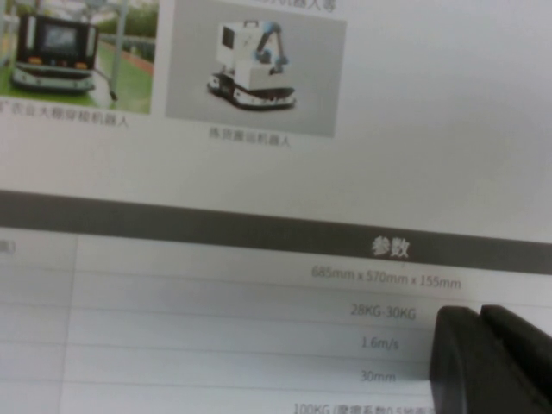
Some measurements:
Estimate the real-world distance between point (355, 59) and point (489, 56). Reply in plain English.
Measured in 3D, the distance from point (355, 59) to point (489, 56) is 3.2cm.
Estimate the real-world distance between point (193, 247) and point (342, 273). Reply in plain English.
Measured in 3D, the distance from point (193, 247) to point (342, 273) is 3.4cm.
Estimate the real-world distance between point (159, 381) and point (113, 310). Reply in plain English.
Measured in 3D, the distance from point (159, 381) to point (113, 310) is 1.8cm.
